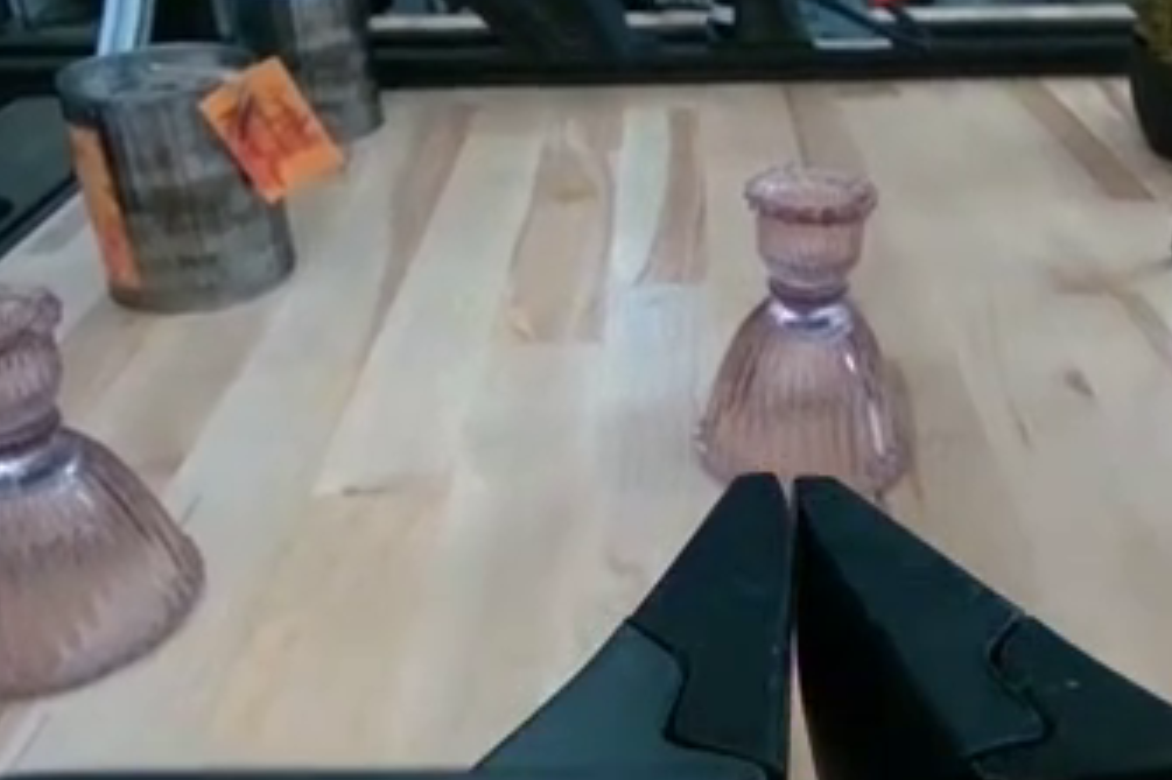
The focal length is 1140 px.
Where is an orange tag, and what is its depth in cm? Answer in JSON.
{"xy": [260, 117], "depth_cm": 44.4}
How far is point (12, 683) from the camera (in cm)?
28.1
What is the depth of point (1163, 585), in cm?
31.2
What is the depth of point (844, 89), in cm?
71.2
